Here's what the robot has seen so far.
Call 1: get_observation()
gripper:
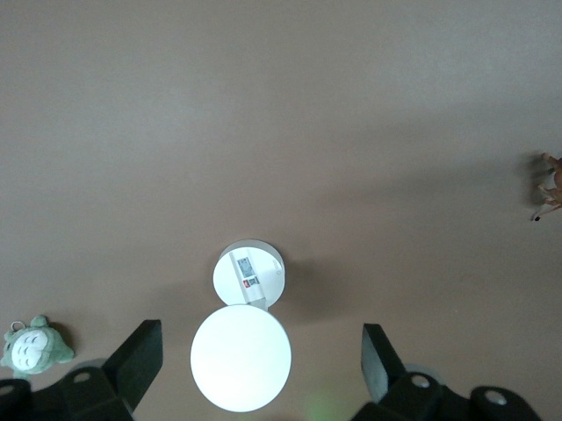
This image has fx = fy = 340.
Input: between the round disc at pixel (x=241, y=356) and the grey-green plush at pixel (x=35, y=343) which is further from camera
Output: the grey-green plush
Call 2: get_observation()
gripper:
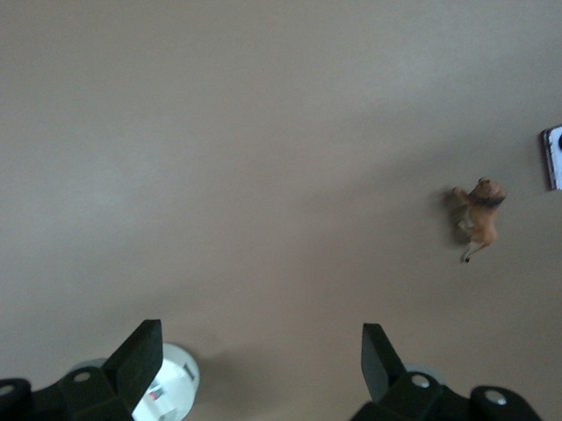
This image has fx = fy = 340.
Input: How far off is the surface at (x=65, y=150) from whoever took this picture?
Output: approximately 44.4 centimetres
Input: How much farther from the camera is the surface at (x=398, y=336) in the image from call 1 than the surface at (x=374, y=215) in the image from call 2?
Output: 14.8 centimetres
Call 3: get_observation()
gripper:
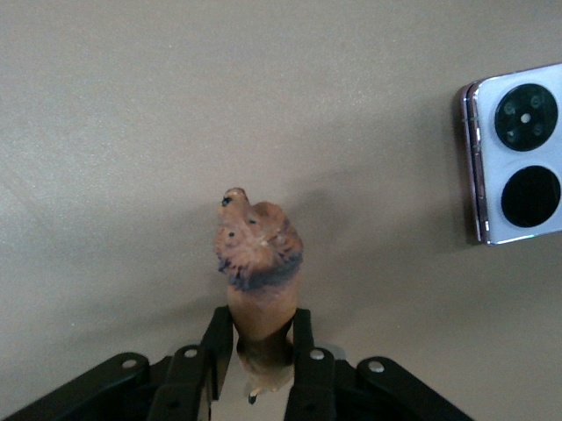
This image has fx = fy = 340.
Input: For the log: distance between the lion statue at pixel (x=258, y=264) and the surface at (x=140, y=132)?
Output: approximately 10.2 centimetres
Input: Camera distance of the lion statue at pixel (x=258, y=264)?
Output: approximately 11.5 centimetres
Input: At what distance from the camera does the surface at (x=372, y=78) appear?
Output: approximately 17.1 centimetres
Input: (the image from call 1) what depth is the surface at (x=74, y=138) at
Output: approximately 52.7 centimetres
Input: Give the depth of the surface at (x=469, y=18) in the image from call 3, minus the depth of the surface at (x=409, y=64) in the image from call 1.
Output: -33.4 centimetres
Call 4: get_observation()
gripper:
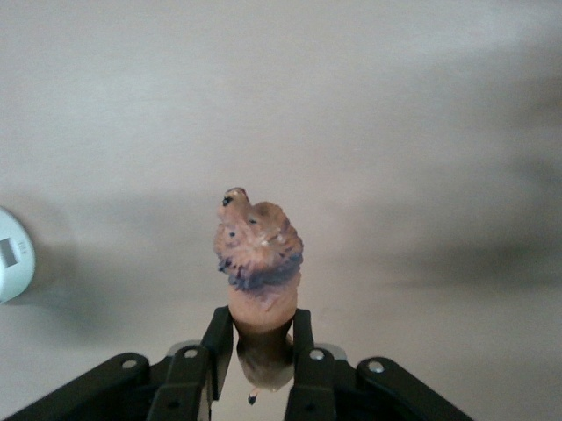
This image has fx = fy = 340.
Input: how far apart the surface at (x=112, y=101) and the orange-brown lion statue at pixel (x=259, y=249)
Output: approximately 27.2 centimetres
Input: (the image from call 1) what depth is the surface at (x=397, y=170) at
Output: approximately 54.5 centimetres
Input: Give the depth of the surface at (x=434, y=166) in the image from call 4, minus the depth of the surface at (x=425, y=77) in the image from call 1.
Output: -21.5 centimetres
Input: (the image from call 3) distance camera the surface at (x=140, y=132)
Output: approximately 17.0 centimetres
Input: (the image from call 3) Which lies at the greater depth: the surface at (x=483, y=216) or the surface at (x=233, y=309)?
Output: the surface at (x=483, y=216)
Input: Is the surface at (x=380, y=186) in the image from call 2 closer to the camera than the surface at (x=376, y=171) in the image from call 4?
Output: no
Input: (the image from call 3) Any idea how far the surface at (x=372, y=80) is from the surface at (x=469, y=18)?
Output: approximately 5.7 centimetres
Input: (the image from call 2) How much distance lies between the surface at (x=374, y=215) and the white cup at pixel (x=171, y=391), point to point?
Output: approximately 38.2 centimetres
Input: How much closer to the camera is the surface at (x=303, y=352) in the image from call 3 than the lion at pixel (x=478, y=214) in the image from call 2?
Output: 32.0 centimetres
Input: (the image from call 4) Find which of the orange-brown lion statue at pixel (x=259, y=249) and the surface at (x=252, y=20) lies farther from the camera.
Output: the surface at (x=252, y=20)
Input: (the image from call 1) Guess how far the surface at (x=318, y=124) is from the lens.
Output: approximately 52.5 centimetres
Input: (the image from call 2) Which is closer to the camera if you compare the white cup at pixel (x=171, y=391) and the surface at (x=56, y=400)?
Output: the surface at (x=56, y=400)
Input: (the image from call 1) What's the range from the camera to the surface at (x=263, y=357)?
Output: approximately 38.7 centimetres
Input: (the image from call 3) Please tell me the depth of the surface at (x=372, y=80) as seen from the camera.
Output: approximately 17.2 centimetres
